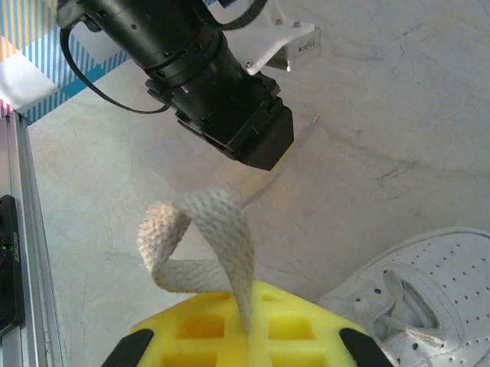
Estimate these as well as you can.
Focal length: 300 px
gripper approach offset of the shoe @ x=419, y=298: 58 mm.
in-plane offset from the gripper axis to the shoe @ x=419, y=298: Right: 101 mm; down: 63 mm.
